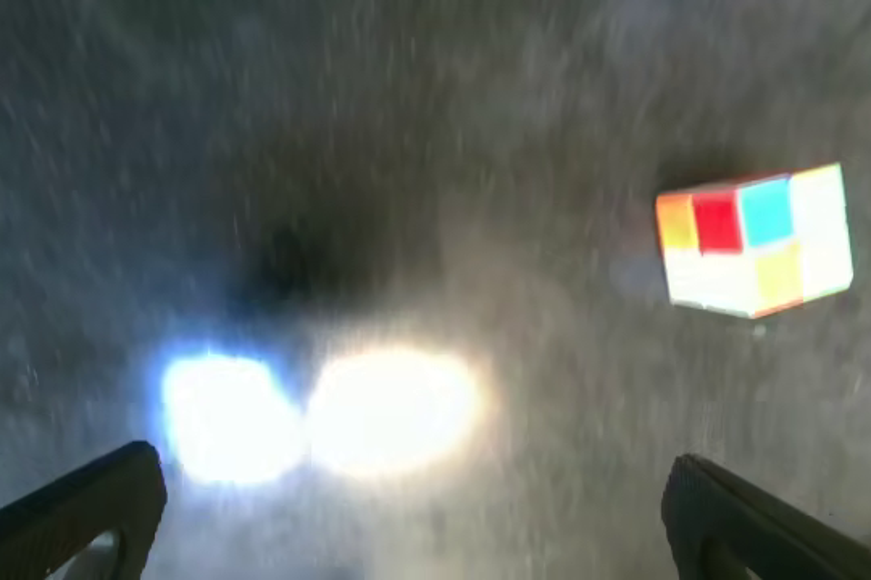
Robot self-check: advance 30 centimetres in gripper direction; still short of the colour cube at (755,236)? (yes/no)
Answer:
no
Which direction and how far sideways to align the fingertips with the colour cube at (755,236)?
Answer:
Centering the tool tip on the colour cube at (755,236) calls for a sideways translation of 13 centimetres right.
